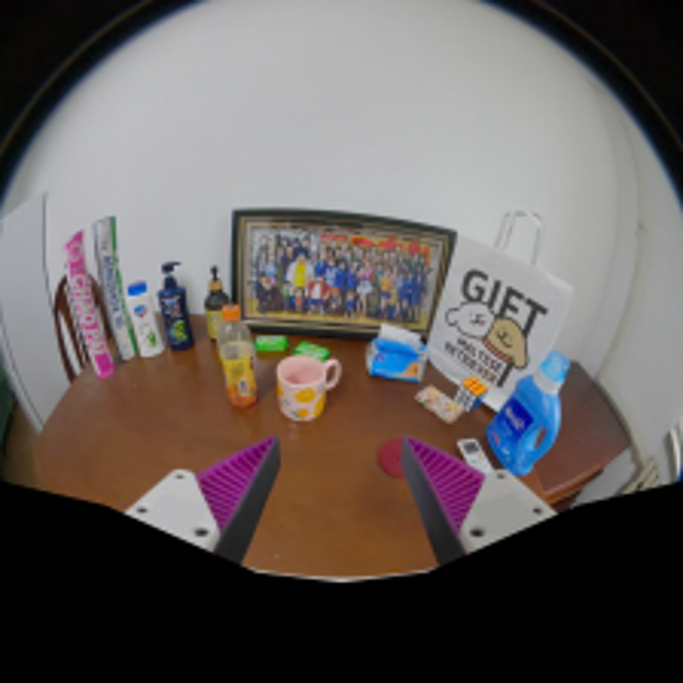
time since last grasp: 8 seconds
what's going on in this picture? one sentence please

a gripper with two purple-lined fingers is in front of a brown wooden table holding bottles, a mug, tissues, a gift bag and a framed group photo.

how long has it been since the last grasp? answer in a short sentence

it's been 8 seconds since the last grasp.

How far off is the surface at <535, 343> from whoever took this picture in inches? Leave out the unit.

17.9

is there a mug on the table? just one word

yes

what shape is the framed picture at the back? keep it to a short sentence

it's rectangular.

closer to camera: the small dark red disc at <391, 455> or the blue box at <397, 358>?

small dark red disc

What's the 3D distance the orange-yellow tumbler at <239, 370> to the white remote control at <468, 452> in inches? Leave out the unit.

18.4

